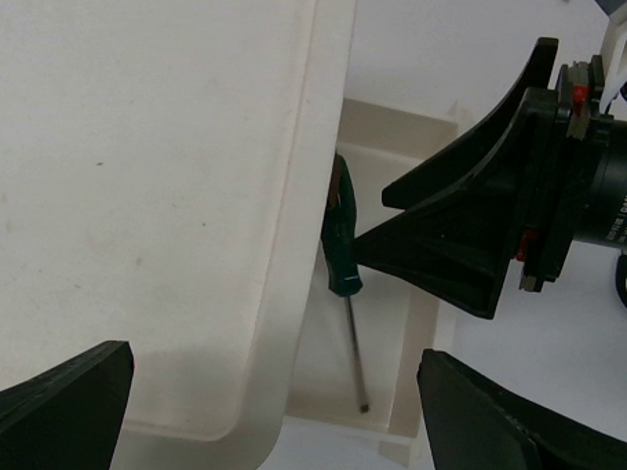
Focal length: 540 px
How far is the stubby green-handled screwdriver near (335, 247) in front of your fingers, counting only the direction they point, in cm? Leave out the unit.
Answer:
12.9
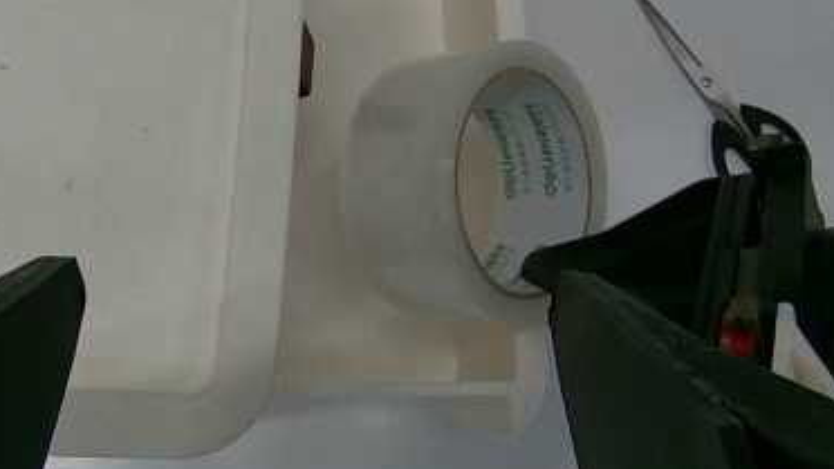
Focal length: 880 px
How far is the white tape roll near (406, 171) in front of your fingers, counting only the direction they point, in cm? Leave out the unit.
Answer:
10.3
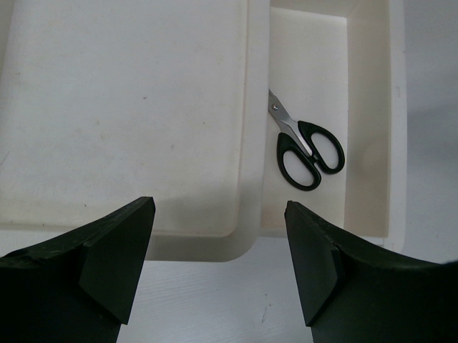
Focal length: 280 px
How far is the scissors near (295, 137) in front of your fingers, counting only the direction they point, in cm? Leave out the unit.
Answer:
11.6
